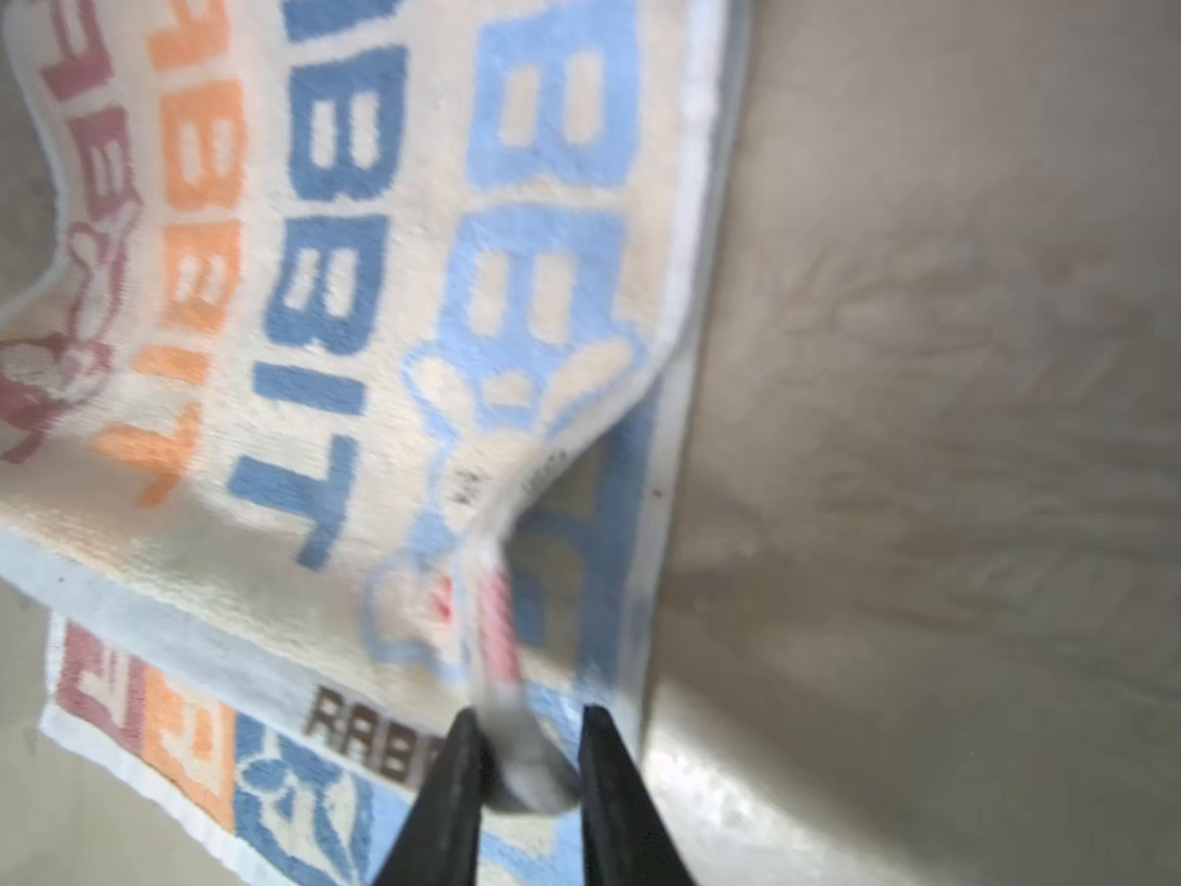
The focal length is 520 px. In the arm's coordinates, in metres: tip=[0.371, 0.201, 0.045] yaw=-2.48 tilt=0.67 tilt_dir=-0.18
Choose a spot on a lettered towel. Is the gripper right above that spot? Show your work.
Lettered towel: at (383, 255)
Where the gripper would land: (528, 745)
Gap right in the image ≈ -0.045 m
Gap up in the image ≈ 0.096 m
Image right, in the arm's axes = (cos(yaw), sin(yaw)) = (cos(-2.48), sin(-2.48)) = (-0.789, -0.614)
Image up, in the arm's axes = (-sin(yaw), cos(yaw)) = (0.614, -0.789)
Move = gap right × image right + gap up × image up = -0.045 × (-0.789, -0.614) + 0.096 × (0.614, -0.789) = (0.094, -0.048) m
Goal = tip + move = (0.371, 0.201) + (0.094, -0.048) = (0.465, 0.153) m
Distance to move = √(0.094² + (-0.048)²) = 0.106 m
Lined up (within 0.02 m)? 0.106 ≥ 0.02, so no
